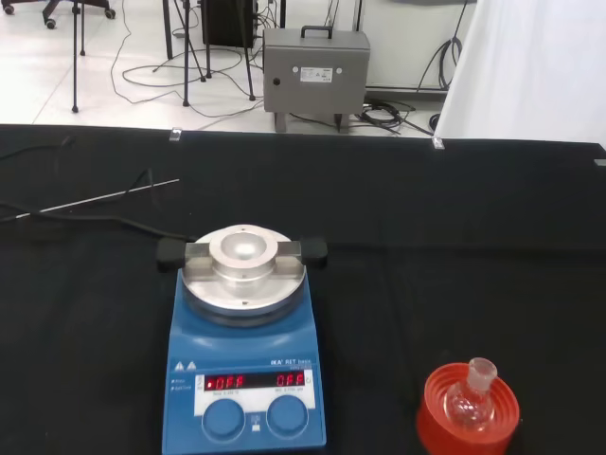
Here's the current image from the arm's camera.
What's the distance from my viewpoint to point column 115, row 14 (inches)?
140.4 in or so.
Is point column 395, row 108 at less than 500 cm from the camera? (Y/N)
Y
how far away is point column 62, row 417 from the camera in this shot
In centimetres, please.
Roughly 59.6 cm.
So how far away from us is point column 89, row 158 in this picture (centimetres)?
Close to 98.4 cm.
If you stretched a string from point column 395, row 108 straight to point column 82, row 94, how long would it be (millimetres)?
About 1466 mm apart.
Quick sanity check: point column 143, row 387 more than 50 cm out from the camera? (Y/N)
Y
